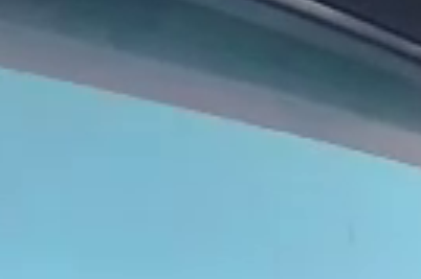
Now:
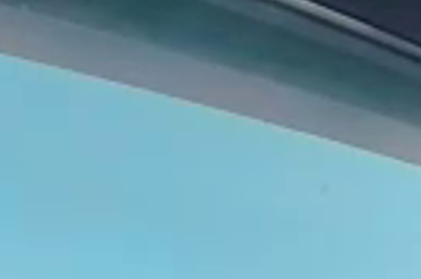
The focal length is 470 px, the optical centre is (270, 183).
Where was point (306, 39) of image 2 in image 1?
[299, 40]
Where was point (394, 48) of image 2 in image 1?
[396, 48]
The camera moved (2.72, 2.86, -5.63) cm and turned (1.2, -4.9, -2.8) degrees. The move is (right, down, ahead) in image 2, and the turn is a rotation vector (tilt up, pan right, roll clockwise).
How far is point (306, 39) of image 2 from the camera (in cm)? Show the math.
Same point in image 1: (299, 40)
Lens distortion: small
With the camera's turn undone = (299, 40) rotated by (-1.2, 4.9, 2.8) degrees = (346, 52)
Parallax in x = 346 - 306 = 40 px
Pixels from centre = 346 - 270 = 76 px
Depth = (focal length · move right - pixels from centre · move ahead) / parallax = (470 · 2.72 - 76 · (-5.63)) / 40 = (1278.4 - (-427.88)) / 40 = 1706.28 / 40 = 42.7 cm
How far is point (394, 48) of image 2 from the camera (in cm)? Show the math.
Same point in image 1: (396, 48)
Lens distortion: too large to triangulate
Depth by eye ≈ 43.7 cm
